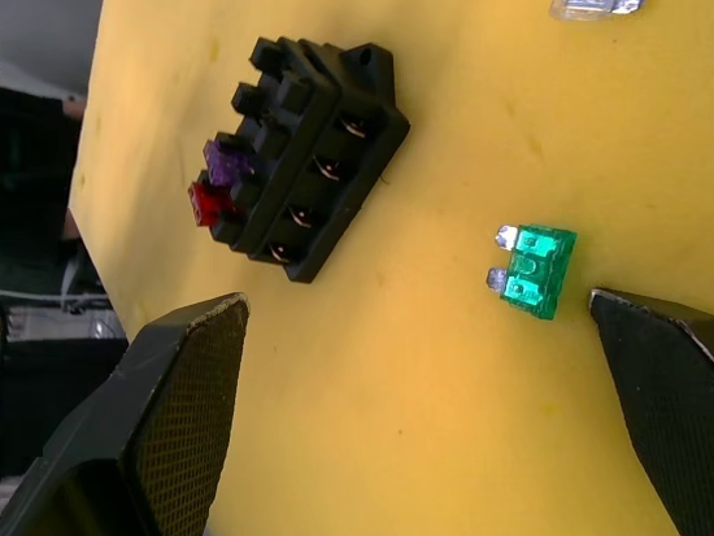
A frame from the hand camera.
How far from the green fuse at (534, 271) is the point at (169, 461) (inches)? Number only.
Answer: 2.9
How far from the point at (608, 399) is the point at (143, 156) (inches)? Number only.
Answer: 13.4
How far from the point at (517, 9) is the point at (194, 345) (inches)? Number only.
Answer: 4.0
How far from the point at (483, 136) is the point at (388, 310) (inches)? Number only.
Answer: 2.0
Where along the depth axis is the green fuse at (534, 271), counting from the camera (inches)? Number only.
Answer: 4.0
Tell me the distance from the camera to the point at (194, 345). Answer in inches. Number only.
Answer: 2.9
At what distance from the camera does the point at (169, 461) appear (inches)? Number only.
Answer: 2.6
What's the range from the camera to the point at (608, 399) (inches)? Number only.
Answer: 3.6
